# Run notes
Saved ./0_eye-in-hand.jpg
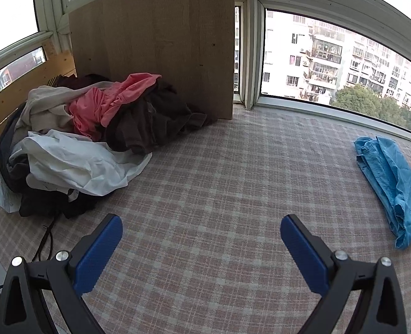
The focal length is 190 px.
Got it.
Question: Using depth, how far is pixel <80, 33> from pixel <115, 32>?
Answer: 15.7 centimetres

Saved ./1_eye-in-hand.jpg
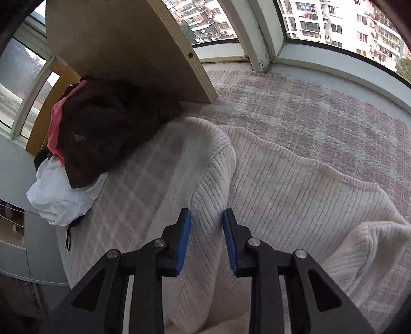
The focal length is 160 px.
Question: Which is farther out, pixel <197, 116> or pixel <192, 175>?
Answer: pixel <197, 116>

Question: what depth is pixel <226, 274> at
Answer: 11.4 centimetres

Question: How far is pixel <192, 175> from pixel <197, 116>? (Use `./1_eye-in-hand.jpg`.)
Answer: 8.8 centimetres

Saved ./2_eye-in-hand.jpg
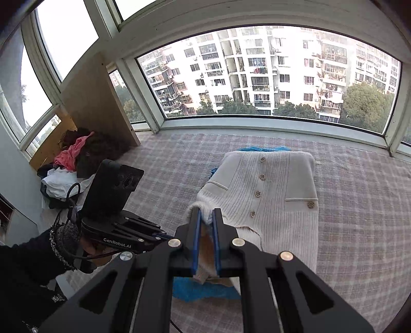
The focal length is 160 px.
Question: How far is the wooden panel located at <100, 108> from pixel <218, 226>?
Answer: 65.6 centimetres

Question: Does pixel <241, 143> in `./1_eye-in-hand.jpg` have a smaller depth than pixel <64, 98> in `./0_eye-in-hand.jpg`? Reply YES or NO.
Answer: YES

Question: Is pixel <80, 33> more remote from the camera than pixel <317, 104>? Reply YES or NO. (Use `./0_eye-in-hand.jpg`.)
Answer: NO

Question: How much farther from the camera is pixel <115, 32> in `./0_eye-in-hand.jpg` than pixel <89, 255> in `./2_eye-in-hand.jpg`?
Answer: 32.2 centimetres

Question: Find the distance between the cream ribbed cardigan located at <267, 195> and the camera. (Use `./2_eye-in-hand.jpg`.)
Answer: 20.3 centimetres

